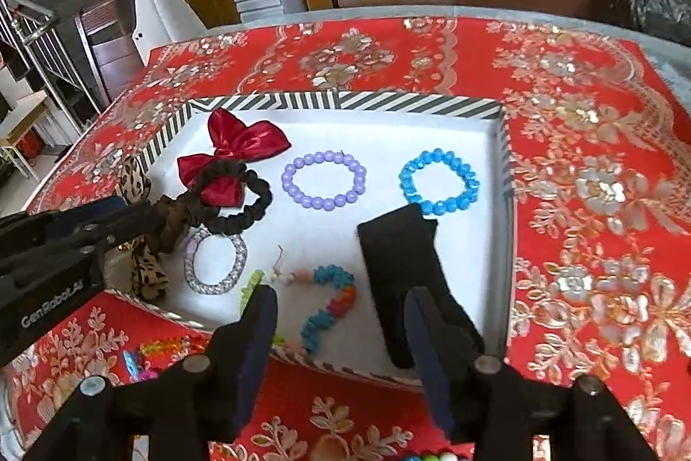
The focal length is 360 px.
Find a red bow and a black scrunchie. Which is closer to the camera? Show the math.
Red bow: at (235, 140), depth ≈ 32.0 cm
Black scrunchie: at (222, 169), depth ≈ 28.3 cm
Depths: 28.3 < 32.0
Closer to the camera: black scrunchie
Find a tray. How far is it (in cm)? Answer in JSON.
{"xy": [383, 129], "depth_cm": 32.1}
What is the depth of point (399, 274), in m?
0.19
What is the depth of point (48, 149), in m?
2.35
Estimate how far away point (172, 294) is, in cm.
24.9
